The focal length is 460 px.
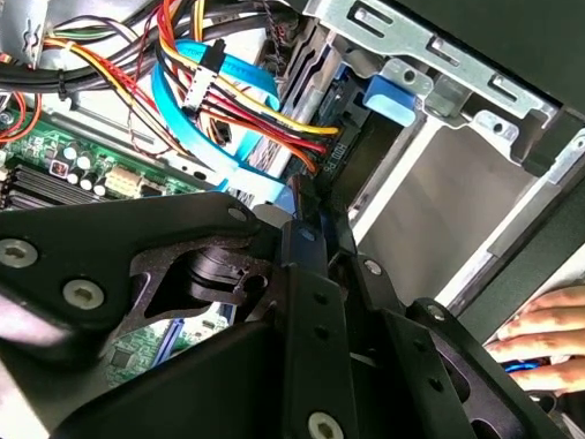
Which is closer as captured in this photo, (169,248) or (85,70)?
(169,248)

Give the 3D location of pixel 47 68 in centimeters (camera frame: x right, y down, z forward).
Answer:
(-13.3, -8.2, 24.7)

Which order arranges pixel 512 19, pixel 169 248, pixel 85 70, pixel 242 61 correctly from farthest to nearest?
pixel 85 70 > pixel 242 61 > pixel 512 19 > pixel 169 248

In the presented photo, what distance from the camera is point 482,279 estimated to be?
16.9 centimetres

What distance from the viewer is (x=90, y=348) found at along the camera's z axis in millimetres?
68

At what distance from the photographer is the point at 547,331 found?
386 mm

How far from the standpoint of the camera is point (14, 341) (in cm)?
6.7

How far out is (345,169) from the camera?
16.3cm

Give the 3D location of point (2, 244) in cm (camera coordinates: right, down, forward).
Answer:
(-4.6, 0.4, 7.1)

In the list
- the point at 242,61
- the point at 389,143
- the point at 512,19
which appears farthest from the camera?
the point at 242,61

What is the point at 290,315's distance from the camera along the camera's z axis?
84mm

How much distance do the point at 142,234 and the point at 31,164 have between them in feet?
0.850

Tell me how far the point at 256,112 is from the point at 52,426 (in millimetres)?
111

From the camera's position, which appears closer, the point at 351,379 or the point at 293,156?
the point at 351,379

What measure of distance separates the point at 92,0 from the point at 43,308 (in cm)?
25.9

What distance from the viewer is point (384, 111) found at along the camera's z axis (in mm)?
146

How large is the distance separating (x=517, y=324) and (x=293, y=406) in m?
0.396

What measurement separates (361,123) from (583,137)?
69 mm

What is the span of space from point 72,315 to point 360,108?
11.5 centimetres

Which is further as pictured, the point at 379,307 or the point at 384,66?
the point at 384,66

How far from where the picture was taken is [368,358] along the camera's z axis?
3.78 inches

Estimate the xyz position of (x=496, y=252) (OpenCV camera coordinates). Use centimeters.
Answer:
(7.4, 1.2, 16.5)

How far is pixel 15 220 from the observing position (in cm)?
7.6
